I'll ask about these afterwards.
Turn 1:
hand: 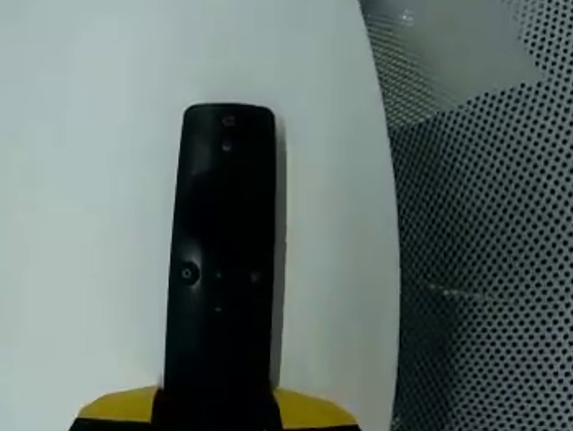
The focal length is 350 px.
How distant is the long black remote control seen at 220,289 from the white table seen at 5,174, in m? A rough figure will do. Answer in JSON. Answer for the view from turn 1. {"estimate_m": 0.12}
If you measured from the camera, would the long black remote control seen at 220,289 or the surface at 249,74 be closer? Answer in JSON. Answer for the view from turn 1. {"estimate": "long black remote control seen at 220,289"}
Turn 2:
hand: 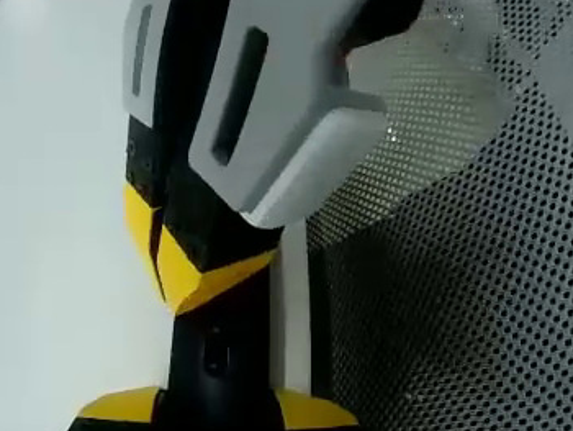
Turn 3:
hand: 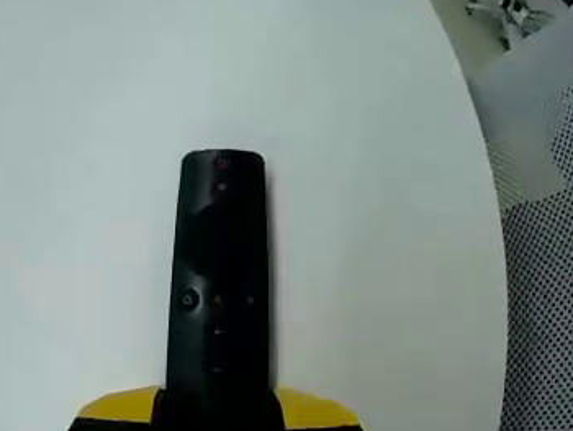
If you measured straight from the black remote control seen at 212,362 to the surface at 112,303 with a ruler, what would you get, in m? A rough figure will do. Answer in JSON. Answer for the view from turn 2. {"estimate_m": 0.06}
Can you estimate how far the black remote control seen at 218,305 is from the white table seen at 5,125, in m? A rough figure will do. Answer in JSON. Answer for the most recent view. {"estimate_m": 0.18}
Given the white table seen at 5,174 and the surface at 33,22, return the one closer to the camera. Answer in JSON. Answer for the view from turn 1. {"estimate": "white table seen at 5,174"}
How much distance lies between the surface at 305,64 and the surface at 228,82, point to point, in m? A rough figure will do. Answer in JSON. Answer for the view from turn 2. {"estimate_m": 0.02}
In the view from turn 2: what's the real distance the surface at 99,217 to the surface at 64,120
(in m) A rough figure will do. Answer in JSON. {"estimate_m": 0.09}
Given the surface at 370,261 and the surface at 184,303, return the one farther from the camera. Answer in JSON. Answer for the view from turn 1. {"estimate": "surface at 370,261"}
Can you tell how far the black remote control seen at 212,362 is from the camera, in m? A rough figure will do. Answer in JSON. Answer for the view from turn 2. {"estimate_m": 0.10}
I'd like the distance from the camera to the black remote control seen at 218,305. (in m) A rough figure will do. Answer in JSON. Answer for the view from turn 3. {"estimate_m": 0.11}
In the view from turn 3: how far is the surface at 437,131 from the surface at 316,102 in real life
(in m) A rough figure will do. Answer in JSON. {"estimate_m": 0.08}
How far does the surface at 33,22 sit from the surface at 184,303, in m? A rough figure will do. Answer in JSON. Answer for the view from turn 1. {"estimate_m": 0.20}
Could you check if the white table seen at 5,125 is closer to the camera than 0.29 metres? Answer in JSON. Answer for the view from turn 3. {"estimate": true}
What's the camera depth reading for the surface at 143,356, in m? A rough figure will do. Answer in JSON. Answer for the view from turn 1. {"estimate_m": 0.12}
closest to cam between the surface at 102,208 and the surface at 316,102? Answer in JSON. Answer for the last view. {"estimate": "surface at 102,208"}
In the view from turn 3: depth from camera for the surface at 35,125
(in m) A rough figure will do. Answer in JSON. {"estimate_m": 0.16}
